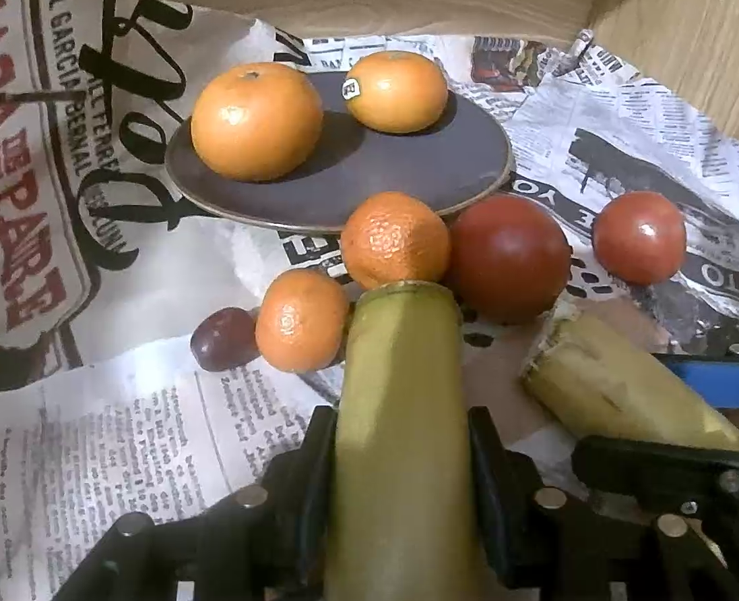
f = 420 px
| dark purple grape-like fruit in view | Yes. |
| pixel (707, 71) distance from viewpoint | 24.2cm. |
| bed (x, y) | Not in frame. |
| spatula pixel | Spatula not visible. |
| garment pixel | Not in frame. |
